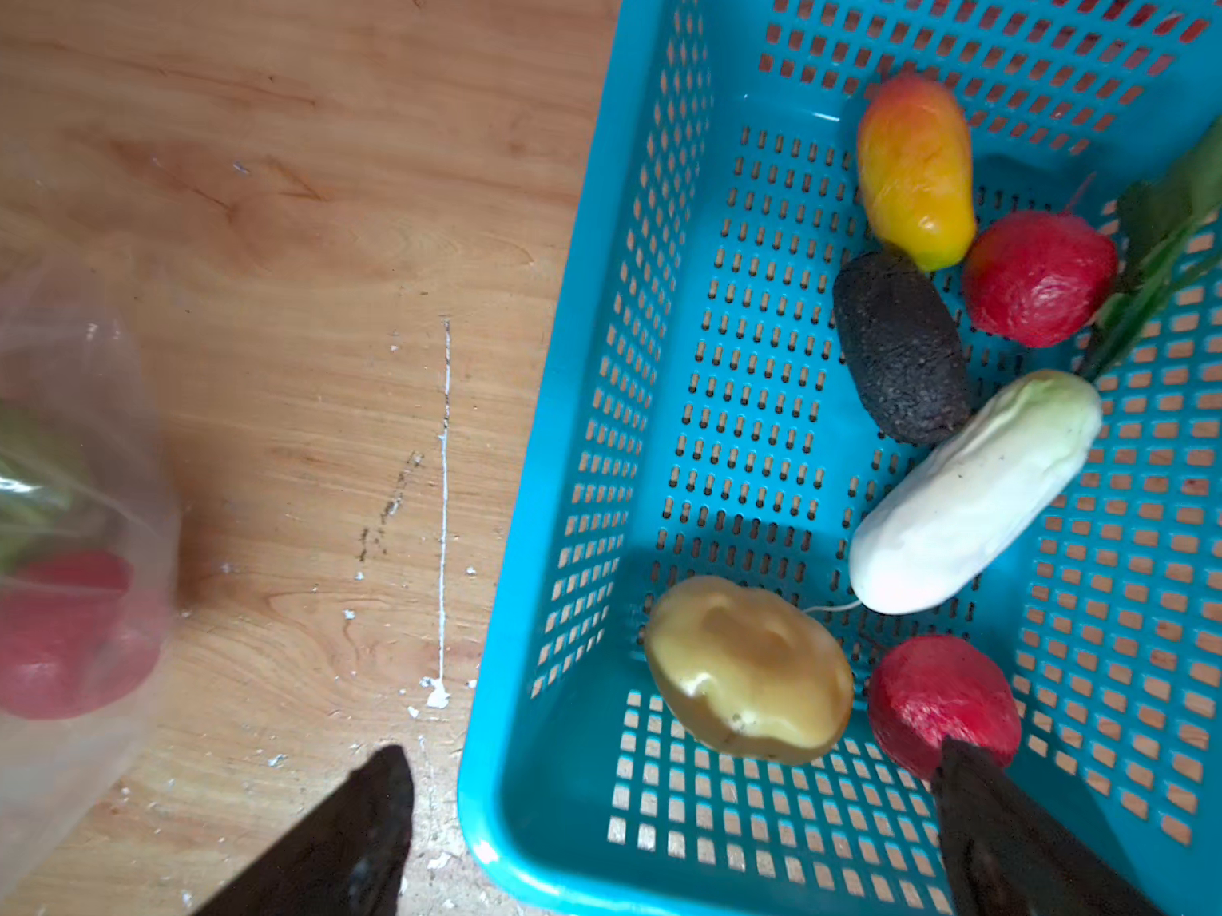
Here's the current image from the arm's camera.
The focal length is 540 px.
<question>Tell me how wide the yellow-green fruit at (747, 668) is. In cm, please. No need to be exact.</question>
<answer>approx. 9 cm</answer>
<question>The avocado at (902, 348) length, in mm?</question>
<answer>approx. 86 mm</answer>
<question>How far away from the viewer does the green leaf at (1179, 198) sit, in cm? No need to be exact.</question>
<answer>approx. 21 cm</answer>
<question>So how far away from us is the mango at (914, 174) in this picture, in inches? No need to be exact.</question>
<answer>approx. 9 in</answer>
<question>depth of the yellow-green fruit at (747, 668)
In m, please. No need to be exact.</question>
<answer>approx. 0.22 m</answer>
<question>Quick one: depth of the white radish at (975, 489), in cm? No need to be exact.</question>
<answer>approx. 23 cm</answer>
